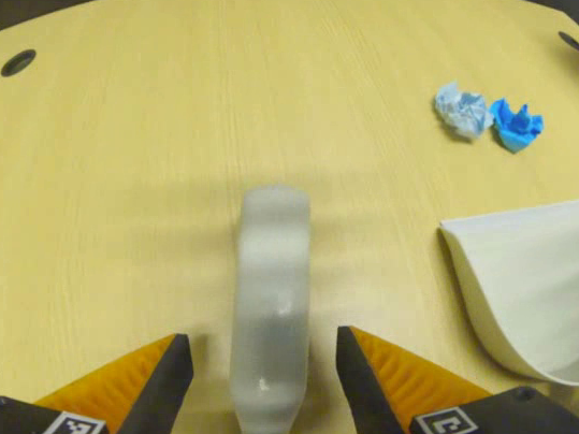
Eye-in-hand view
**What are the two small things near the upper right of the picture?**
They are two crumpled balls of paper.

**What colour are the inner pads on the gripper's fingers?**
The pads on the gripper's fingers are orange.

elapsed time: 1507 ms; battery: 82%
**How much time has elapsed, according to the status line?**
The elapsed time is 1507 ms.

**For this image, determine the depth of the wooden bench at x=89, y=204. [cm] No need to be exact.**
21

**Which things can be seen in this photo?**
Tabletop, crumpled paper balls, white curved dustpan-like object, long pale object, gripper fingers

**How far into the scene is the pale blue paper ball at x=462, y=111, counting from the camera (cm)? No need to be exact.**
25

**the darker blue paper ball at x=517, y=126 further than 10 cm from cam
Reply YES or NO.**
YES

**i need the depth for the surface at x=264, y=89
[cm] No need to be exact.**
27

